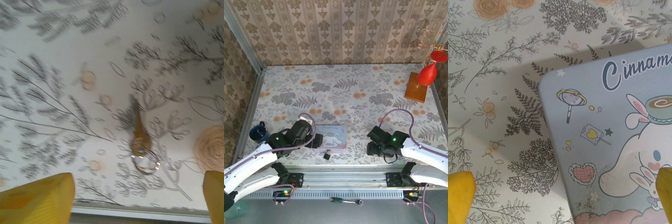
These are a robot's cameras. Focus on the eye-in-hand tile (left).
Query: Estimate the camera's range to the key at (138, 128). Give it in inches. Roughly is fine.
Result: 5 inches
